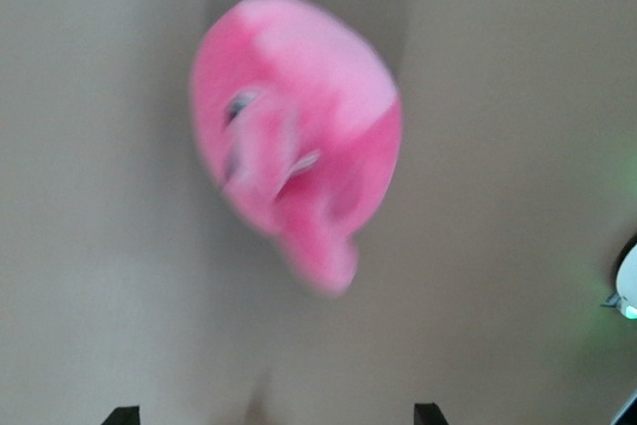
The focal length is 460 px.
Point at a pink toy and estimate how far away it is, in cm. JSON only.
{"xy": [296, 98], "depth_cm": 27.6}
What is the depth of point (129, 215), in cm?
43.6
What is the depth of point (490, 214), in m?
0.527
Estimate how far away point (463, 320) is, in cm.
61.2
